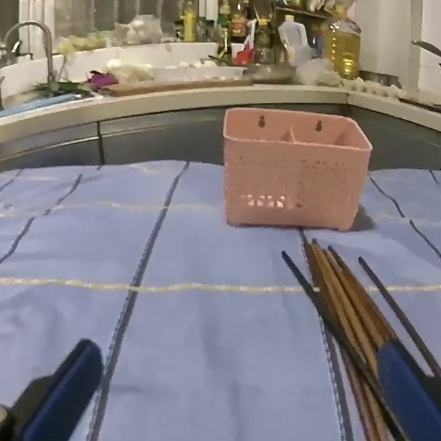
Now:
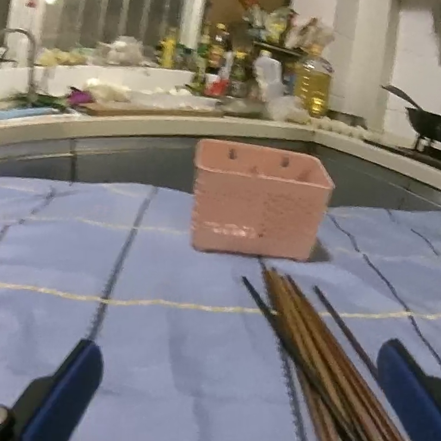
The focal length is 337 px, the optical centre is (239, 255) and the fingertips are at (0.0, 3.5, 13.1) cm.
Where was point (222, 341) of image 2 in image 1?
[260, 325]
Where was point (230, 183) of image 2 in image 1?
[262, 152]
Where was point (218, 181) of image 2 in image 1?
[249, 151]
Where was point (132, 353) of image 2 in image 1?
[162, 344]
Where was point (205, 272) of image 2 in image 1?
[241, 250]
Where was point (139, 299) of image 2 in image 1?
[170, 284]
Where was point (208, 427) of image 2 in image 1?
[244, 422]
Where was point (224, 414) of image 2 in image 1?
[262, 407]
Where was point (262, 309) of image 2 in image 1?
[304, 286]
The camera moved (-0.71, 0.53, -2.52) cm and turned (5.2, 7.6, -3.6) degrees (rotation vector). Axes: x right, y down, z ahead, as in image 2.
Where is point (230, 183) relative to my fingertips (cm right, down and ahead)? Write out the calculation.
In image 1: (262, 152)
Lens distortion: small
Corrected for the turn = (262, 152) rotated by (-5.2, -7.6, 3.6) degrees = (223, 185)
Shift in x = 223 - 230 = -7 px, too small to triangulate
Depth: about 37.0 cm
Right of the camera = (x - centre x) * depth / focal length = (230 - 239) * 37.0 / 337 = -1.0 cm
Down from the camera = (y - centre y) * depth / focal length = (183 - 255) * 37.0 / 337 = -7.9 cm
From the fingertips = (right, down, depth) - fingertips = (-1.0, -7.9, 37.0) - (0.0, 3.5, 13.1) = (-1.0, -11.4, 23.9) cm
Between the fingers? no
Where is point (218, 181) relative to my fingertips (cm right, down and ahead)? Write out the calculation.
In image 1: (249, 151)
Lens distortion: small
Corrected for the turn = (249, 151) rotated by (-5.2, -7.6, 3.6) degrees = (210, 183)
Shift in x = 210 - 218 = -8 px, too small to triangulate
Depth: about 36.7 cm
Right of the camera = (x - centre x) * depth / focal length = (218 - 239) * 36.7 / 337 = -2.3 cm
Down from the camera = (y - centre y) * depth / focal length = (181 - 255) * 36.7 / 337 = -8.1 cm
From the fingertips = (right, down, depth) - fingertips = (-2.3, -8.1, 36.7) - (0.0, 3.5, 13.1) = (-2.3, -11.6, 23.6) cm
Between the fingers? no
